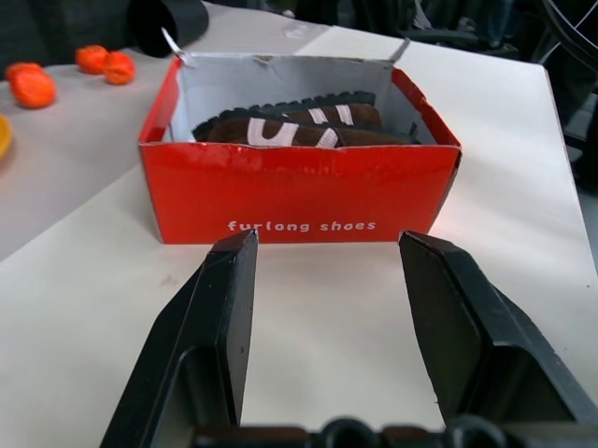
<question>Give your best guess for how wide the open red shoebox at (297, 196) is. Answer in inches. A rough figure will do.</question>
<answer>About 8 inches.</answer>
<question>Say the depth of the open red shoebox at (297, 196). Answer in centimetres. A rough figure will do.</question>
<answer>About 23 centimetres.</answer>
